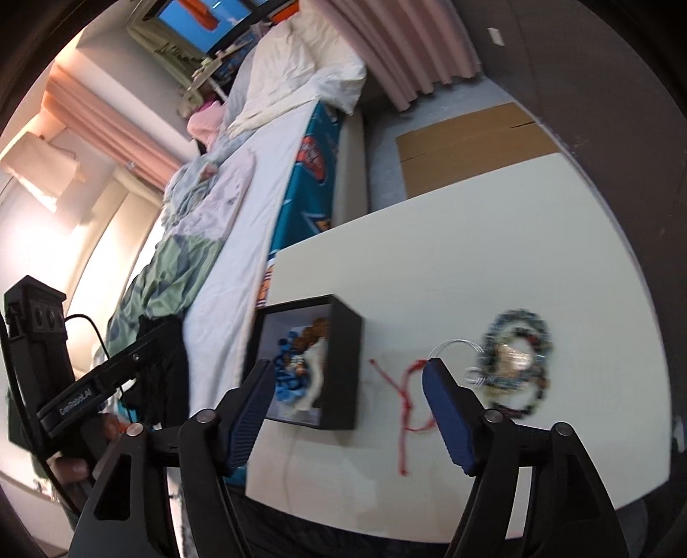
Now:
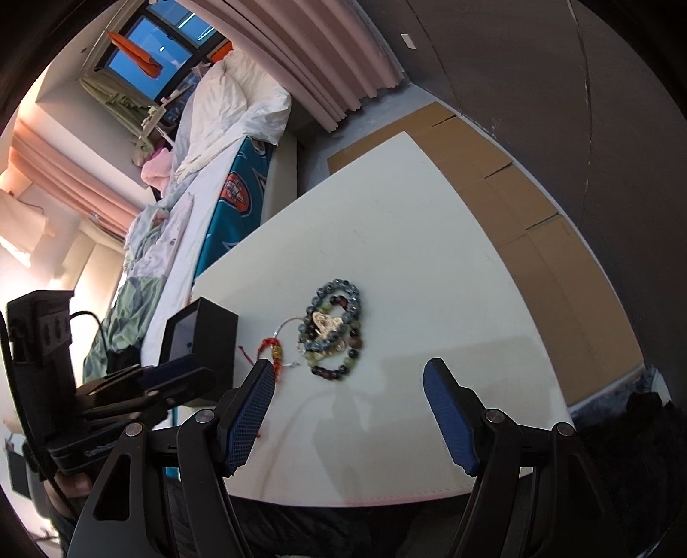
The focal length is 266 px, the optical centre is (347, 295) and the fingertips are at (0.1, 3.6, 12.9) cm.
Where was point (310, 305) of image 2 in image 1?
[488, 332]
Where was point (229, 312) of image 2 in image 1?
[352, 312]
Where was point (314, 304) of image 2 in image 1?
[492, 331]
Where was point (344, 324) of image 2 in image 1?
[535, 363]
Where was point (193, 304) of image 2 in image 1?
[316, 299]
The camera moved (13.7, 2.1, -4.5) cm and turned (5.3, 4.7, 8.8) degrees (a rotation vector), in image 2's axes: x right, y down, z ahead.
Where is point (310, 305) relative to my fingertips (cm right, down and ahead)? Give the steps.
Match in image 1: (488, 332)
Lens distortion: too large to triangulate
Estimated depth ≈ 24.9 cm
Right of the camera = (x - centre x) × depth / focal length = (310 - 347) × 24.9 / 266 = -3.5 cm
Down from the camera = (y - centre y) × depth / focal length = (305 - 295) × 24.9 / 266 = 0.9 cm
From the fingertips = (right, down, depth) - fingertips = (-3.5, 0.9, 24.9) - (0.1, 3.6, 12.9) = (-3.6, -2.7, 12.0) cm
Is that point where the fingertips would close? no
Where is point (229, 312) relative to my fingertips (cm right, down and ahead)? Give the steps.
Match in image 1: (352, 312)
Lens distortion: too large to triangulate
Estimated depth ≈ 30.2 cm
Right of the camera ≈ -14.5 cm
Down from the camera ≈ 2.1 cm
From the fingertips = (right, down, depth) - fingertips = (-14.5, 2.1, 30.2) - (0.1, 3.6, 12.9) = (-14.6, -1.5, 17.3) cm
Is that point where the fingertips would close? no
